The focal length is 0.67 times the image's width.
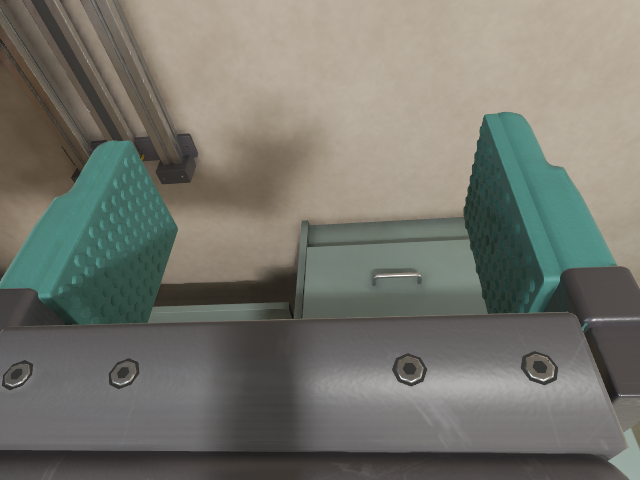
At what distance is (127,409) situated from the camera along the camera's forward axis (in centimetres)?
6.3

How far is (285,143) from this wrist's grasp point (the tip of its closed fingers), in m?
0.849

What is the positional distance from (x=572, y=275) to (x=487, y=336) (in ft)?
0.077

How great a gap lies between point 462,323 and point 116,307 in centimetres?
8.6

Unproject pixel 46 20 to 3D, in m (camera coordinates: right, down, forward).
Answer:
(-0.466, -0.374, 0.737)

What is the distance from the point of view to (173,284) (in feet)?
4.585

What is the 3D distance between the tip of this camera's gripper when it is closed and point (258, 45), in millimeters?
746

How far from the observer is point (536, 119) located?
88.6cm

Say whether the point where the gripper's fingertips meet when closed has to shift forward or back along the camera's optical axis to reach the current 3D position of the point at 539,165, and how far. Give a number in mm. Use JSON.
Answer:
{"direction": "back", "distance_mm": 35}

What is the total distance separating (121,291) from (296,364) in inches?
2.68

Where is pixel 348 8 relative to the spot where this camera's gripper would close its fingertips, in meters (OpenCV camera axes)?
(0.052, -0.374, 0.603)

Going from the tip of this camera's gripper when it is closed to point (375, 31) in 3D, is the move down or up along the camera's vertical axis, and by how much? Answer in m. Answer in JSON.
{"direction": "up", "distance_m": 0.349}

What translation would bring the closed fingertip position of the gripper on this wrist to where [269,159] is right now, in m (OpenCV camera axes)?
(-0.112, -0.166, 0.859)

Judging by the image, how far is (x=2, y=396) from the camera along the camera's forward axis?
66mm

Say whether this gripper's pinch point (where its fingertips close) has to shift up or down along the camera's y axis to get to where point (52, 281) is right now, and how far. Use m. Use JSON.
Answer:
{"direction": "down", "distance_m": 0.027}

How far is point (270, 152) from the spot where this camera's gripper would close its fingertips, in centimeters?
86.9

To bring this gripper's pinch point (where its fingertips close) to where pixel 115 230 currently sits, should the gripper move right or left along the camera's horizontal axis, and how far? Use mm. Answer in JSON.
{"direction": "left", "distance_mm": 49}

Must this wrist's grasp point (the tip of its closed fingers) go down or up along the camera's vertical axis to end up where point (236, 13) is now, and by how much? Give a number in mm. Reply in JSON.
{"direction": "up", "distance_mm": 372}

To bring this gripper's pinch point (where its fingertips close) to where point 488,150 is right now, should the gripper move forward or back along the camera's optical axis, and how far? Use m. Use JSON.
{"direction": "back", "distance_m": 0.024}

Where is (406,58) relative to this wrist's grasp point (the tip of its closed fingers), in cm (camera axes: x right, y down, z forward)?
(16.3, -31.6, 66.6)
